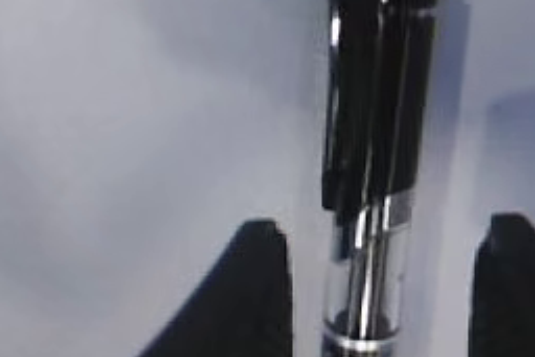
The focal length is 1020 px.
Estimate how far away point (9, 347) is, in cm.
17.5
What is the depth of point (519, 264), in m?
0.10
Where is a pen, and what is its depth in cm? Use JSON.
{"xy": [379, 197], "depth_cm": 14.6}
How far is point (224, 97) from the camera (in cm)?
15.9
